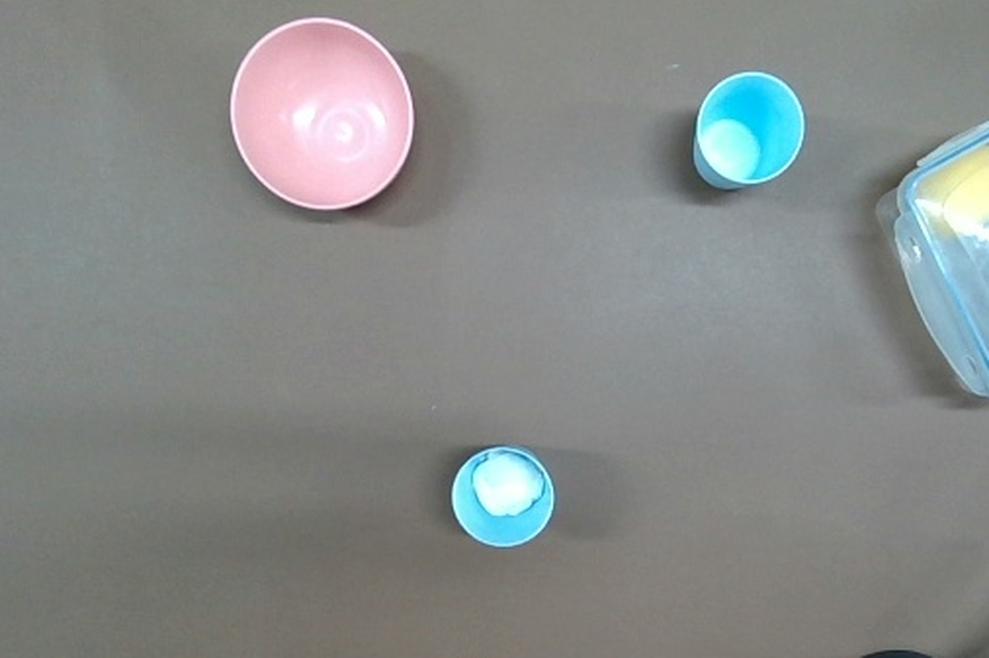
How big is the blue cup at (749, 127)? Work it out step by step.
True span ≈ 8.5 cm
Opposite edges: (749, 73), (749, 184)
Span in the image = 184 − 73 = 111 px
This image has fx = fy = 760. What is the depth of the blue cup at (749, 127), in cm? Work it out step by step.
Distance = focal length × true span / span in the image = 760 × 8.5 / 111 = 58.2 cm
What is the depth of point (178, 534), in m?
0.657
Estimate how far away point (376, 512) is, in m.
0.658
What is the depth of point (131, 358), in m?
0.632
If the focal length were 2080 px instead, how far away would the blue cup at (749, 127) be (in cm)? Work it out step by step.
Distance = focal length × true span / span in the image = 2080 × 8.5 / 111 = 159.3 cm
